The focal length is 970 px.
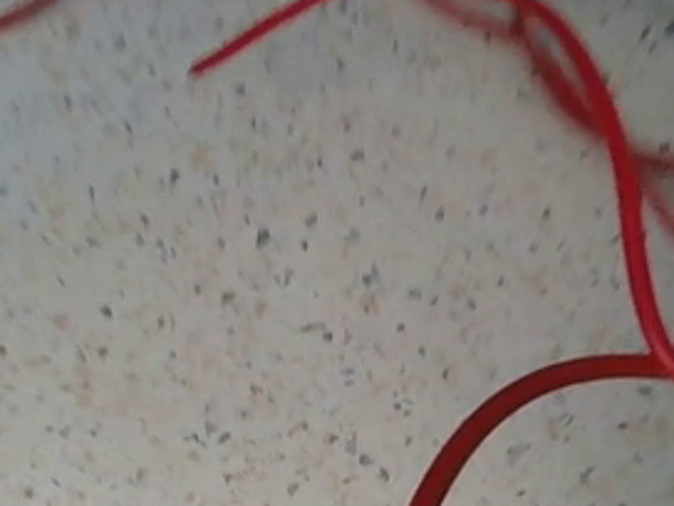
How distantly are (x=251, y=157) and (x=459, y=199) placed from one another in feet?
0.165

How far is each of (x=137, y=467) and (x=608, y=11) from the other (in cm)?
14.8

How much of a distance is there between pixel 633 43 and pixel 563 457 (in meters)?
0.096

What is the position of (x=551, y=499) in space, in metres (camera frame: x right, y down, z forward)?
(0.043, 0.050, 0.192)

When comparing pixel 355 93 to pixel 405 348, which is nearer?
pixel 405 348

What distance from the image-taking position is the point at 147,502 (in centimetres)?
20.7

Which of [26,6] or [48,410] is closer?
[48,410]

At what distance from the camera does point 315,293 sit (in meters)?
0.216

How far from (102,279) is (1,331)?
0.027 m

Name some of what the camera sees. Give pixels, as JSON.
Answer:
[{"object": "red cable", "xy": [561, 380]}]

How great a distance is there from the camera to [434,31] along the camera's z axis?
0.232 meters

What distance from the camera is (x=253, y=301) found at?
0.218 metres

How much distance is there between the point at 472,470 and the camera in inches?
7.74

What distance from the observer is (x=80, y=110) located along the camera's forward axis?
0.244 metres

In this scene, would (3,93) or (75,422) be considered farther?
(3,93)

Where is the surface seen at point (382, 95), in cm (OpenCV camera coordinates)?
(1.1, -3.6, 22.9)

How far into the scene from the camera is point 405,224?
0.218 m

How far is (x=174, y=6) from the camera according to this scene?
0.818 feet
